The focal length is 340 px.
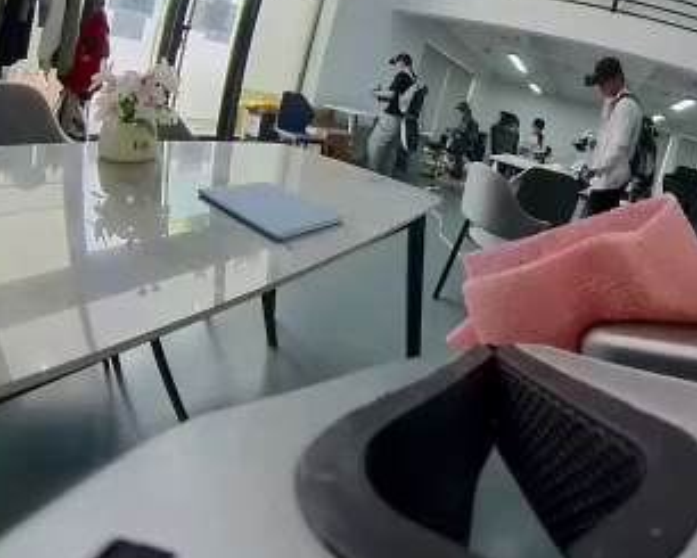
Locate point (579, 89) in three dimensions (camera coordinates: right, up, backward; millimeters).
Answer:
(3623, 3005, -4101)

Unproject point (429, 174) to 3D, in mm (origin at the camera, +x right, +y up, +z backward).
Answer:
(1258, 1688, -5369)

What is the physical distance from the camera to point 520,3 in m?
3.036

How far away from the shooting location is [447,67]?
16.556 ft

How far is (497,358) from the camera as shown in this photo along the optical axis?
0.329ft

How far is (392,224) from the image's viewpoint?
66.3 cm

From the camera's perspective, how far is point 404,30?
14.172 feet

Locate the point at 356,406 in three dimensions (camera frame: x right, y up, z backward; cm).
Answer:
(0.1, -2.8, -7.9)

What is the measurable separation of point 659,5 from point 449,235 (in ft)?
12.476

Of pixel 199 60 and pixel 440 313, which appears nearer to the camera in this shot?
pixel 440 313

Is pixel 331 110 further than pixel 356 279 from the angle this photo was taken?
Yes

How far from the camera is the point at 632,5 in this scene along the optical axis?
219.0cm

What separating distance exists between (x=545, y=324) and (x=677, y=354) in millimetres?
47

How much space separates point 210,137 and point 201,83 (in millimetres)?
580

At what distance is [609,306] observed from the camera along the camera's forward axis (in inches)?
3.44

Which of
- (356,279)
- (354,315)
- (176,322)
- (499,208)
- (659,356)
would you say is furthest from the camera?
(356,279)

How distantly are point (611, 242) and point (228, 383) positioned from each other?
4.307 ft

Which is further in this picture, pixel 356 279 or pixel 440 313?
pixel 356 279

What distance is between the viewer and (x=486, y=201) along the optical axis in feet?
4.267

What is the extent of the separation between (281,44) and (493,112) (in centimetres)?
388.4

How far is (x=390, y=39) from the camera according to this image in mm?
4205

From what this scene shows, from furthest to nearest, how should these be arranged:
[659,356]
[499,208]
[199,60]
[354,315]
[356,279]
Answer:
[199,60], [356,279], [354,315], [499,208], [659,356]

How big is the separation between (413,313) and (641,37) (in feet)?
14.186
